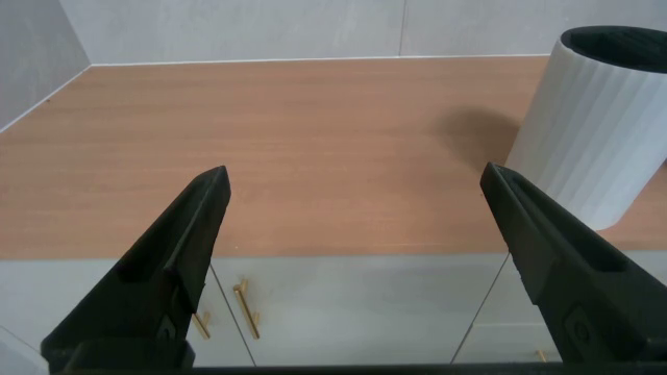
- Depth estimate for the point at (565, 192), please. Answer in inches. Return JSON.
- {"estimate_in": 14.8}
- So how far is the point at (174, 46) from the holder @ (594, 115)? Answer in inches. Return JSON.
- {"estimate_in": 33.9}
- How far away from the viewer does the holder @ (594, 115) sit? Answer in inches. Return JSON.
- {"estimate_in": 12.5}
